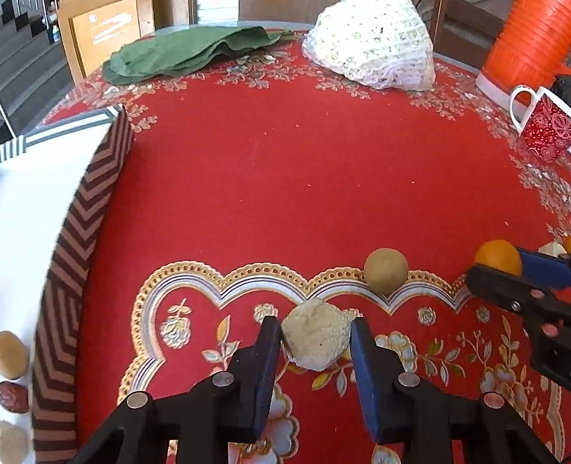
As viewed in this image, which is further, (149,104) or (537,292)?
(149,104)

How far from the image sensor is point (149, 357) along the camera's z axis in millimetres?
124

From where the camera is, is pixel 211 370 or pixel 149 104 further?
pixel 149 104

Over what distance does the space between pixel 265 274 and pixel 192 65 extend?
0.285 meters

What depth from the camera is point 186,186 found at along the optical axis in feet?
0.619

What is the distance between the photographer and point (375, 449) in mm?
102

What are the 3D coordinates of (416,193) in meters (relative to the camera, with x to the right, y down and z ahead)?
(0.097, -0.030, 0.197)

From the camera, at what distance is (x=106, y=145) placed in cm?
16.4

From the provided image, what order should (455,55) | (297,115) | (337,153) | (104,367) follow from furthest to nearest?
1. (455,55)
2. (297,115)
3. (337,153)
4. (104,367)

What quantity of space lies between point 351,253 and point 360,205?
0.039 meters

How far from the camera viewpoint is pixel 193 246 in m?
0.162

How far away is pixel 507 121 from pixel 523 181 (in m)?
0.160

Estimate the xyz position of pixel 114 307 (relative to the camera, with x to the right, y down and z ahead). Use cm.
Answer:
(-9.7, 4.0, 13.7)

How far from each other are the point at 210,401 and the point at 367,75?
31.7 cm

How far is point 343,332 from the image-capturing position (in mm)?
112

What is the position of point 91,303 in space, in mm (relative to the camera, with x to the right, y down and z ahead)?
(-115, 38, 137)

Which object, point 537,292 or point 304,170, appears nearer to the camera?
point 537,292

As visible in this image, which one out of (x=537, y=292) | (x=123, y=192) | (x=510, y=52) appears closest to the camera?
(x=537, y=292)

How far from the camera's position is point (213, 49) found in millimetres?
281

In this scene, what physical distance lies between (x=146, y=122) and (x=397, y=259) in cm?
24.1

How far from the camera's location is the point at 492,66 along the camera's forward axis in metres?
0.328

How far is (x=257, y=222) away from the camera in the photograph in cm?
17.3

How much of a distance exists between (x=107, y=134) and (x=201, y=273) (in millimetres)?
120
